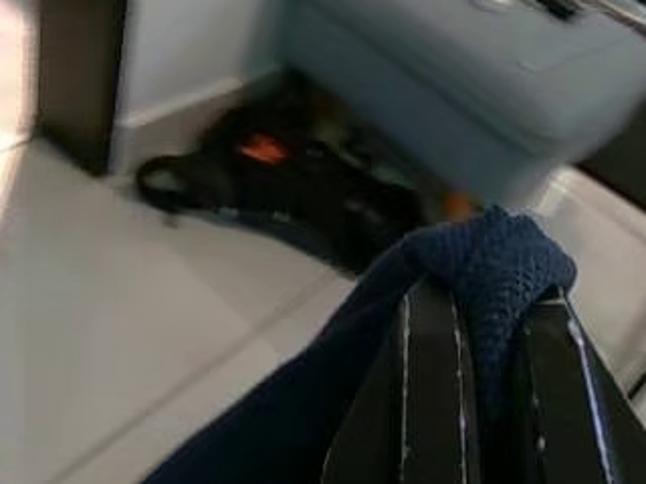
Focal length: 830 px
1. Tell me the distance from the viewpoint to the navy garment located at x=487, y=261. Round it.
9 cm
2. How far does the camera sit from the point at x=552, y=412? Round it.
8 cm
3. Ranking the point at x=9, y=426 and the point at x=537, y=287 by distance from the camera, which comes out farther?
The point at x=9, y=426
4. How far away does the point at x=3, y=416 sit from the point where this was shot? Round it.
93 cm
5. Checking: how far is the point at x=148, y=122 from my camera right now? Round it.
120 cm
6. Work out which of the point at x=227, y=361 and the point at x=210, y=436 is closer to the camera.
The point at x=210, y=436
